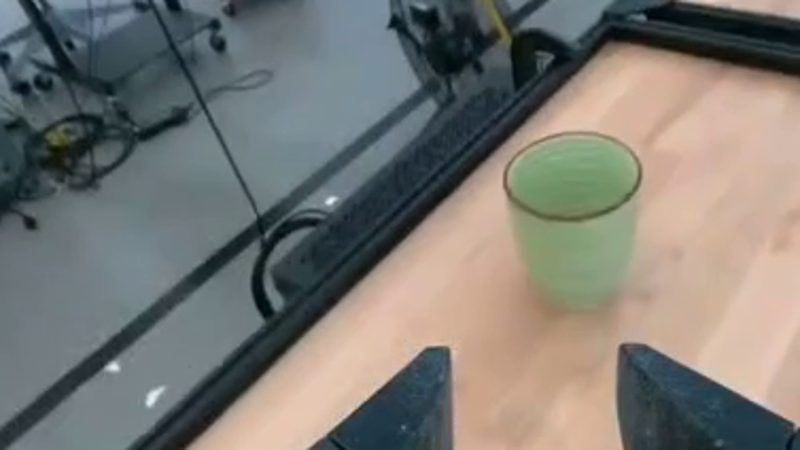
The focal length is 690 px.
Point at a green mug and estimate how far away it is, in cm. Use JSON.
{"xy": [576, 175], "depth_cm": 47.8}
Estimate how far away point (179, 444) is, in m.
0.455
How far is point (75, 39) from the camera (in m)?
2.824
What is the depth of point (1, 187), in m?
2.301
